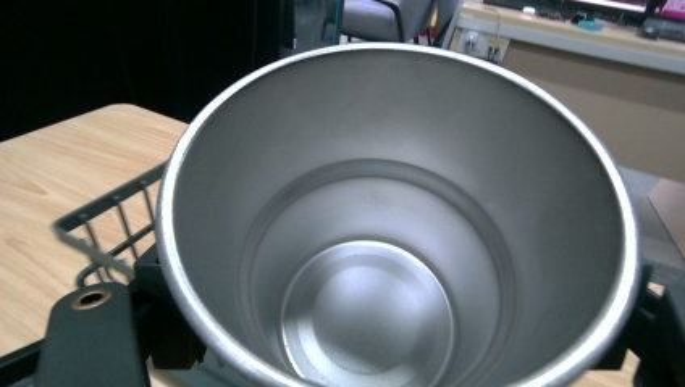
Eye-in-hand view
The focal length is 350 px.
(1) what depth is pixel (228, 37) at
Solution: 131.8 cm
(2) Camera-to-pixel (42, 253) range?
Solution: 28.8 cm
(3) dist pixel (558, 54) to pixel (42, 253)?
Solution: 137.3 cm
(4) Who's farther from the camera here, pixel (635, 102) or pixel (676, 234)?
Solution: Pixel (676, 234)
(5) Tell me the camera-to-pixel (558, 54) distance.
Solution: 113.7 cm
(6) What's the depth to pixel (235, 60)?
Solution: 137.9 cm
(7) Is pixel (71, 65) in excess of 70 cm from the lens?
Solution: Yes
